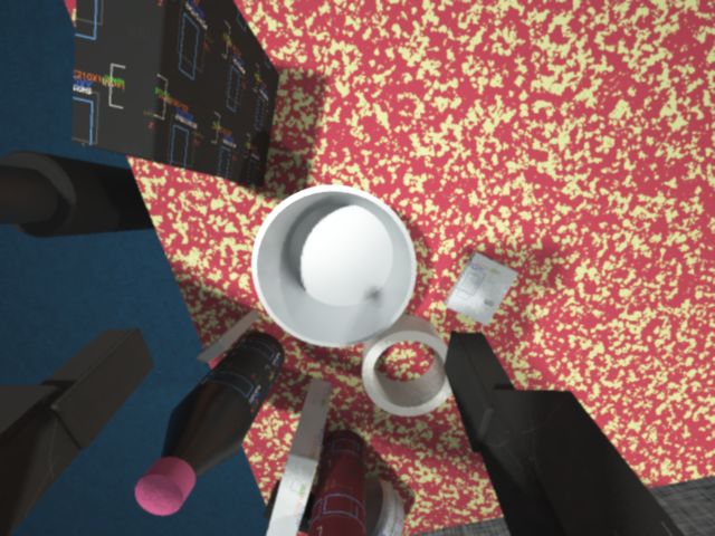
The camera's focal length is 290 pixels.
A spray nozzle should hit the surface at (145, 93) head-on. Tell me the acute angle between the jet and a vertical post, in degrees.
0

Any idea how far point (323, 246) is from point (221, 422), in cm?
18.6

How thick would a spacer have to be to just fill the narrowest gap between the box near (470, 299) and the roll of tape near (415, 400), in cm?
2.7

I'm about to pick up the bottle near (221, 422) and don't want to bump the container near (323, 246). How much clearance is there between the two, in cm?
5.8

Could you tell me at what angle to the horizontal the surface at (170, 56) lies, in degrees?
90

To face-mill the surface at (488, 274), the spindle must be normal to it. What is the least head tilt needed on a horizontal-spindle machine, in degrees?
90

